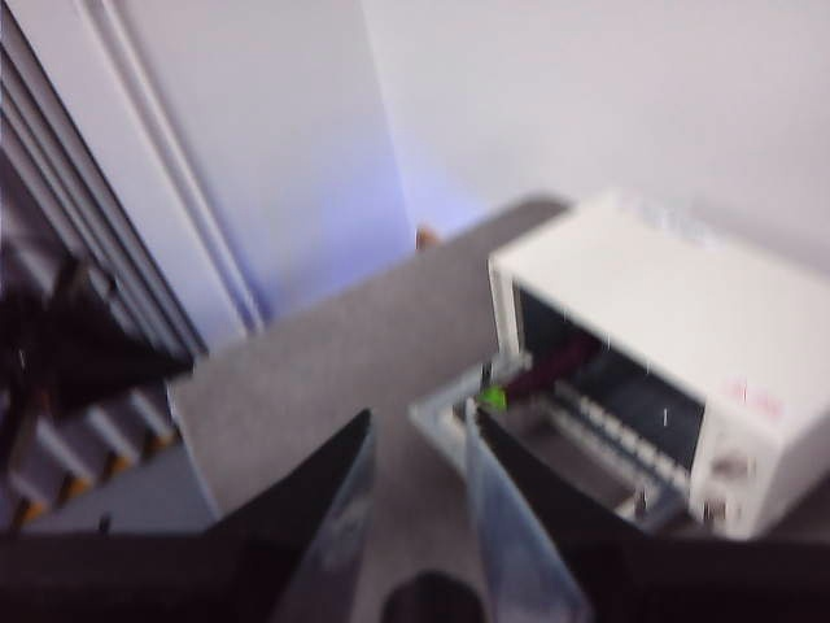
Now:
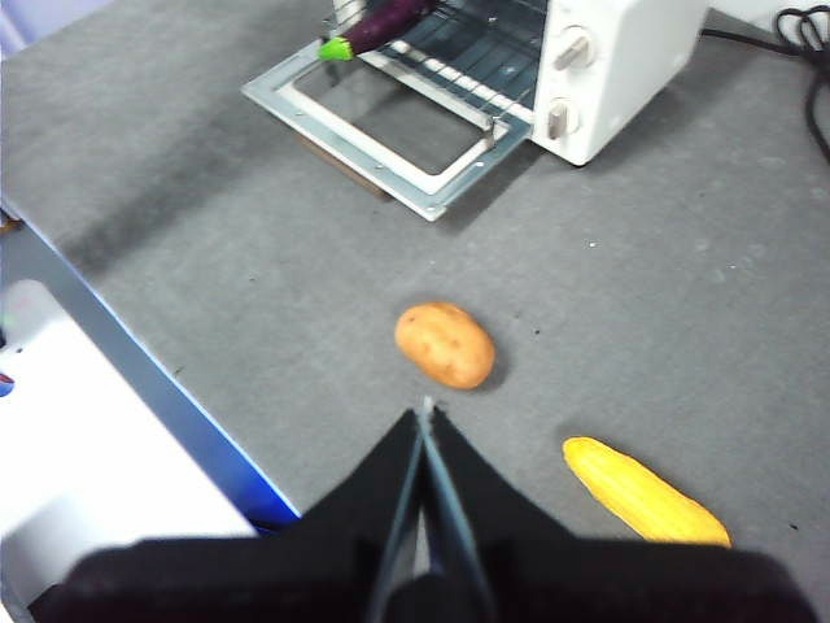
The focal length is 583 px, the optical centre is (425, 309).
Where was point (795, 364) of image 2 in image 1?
out of view
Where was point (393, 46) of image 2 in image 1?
[551, 384]
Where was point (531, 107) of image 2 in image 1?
[685, 474]
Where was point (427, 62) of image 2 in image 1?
[579, 401]
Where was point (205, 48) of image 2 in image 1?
[385, 355]
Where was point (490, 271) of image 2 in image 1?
out of view
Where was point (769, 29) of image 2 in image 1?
out of view
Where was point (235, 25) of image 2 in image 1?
[413, 335]
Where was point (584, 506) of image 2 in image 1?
out of view
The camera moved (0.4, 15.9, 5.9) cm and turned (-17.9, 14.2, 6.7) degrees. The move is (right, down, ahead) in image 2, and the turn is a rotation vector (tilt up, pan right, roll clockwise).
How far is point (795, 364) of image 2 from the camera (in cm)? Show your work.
In image 1: out of view, so can't triangulate
Depth by eye ~ 51.0 cm
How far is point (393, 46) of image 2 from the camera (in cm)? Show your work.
In image 1: (551, 384)
Lens distortion: small
Corrected for the turn = (551, 384) rotated by (17.9, -14.2, -6.7) degrees = (401, 193)
Parallax in y = 193 - 46 = 147 px
Pixels from centre = 193 - 309 = -116 px
Depth = (focal length * move down - pixels from centre * move ahead) / parallax = (583 * 15.9 - (-116) * 5.9) / 147 = (9269.7 - (-684.4)) / 147 = 9954.1 / 147 = 67.7 cm
